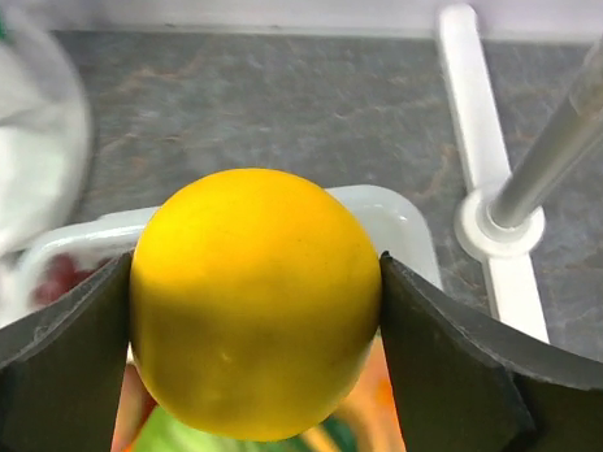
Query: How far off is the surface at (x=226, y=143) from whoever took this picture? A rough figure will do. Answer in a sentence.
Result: The surface at (x=226, y=143) appears at a camera distance of 0.44 m.
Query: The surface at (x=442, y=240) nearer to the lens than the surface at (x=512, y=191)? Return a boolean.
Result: false
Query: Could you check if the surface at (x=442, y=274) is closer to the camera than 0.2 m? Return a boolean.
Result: false
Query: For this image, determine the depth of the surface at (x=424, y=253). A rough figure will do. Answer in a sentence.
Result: The z-distance from the camera to the surface at (x=424, y=253) is 0.30 m.
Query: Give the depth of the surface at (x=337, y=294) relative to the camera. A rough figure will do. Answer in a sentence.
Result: Seen from the camera, the surface at (x=337, y=294) lies at a depth of 0.12 m.
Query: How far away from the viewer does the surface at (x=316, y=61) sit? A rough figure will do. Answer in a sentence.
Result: Measured from the camera, the surface at (x=316, y=61) is 0.46 m away.
